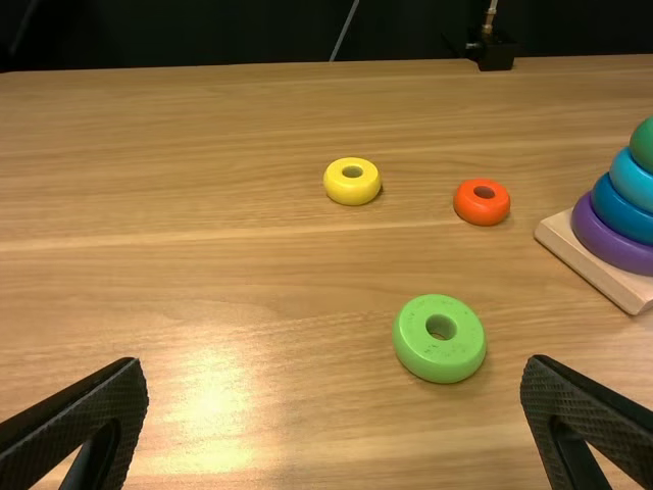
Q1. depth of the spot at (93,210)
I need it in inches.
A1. 13.0

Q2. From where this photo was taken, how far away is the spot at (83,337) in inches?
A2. 9.5

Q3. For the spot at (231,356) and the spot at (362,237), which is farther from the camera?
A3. spot at (362,237)

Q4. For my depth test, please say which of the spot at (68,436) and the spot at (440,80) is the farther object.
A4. spot at (440,80)

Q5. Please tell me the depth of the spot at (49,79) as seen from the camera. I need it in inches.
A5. 20.6

